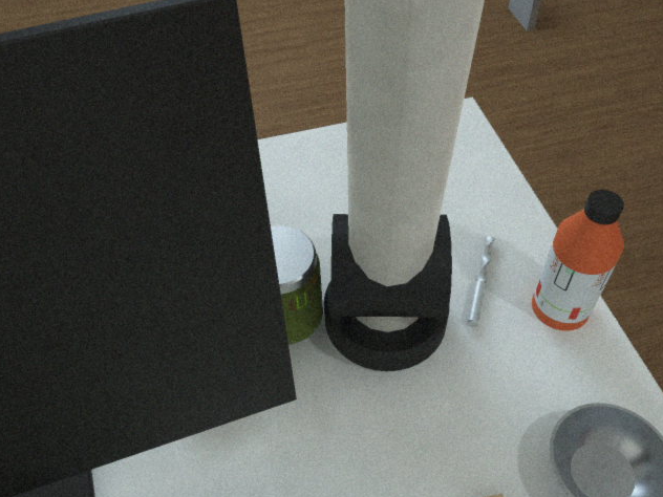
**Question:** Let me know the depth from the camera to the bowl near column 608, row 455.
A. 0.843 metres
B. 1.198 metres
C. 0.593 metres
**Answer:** C

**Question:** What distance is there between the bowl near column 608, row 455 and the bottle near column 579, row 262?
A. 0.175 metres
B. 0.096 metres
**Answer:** A

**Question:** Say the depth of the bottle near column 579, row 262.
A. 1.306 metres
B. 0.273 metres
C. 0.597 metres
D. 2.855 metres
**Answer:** C

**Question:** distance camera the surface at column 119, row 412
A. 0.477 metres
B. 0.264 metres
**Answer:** A

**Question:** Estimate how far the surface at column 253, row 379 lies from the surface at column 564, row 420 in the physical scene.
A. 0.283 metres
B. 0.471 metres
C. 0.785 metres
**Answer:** A

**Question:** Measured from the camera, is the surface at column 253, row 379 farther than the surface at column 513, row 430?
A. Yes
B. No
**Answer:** B

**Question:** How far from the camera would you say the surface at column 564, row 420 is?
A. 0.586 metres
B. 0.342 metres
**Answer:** A

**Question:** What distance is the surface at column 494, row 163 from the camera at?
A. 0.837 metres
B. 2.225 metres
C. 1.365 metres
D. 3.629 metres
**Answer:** A

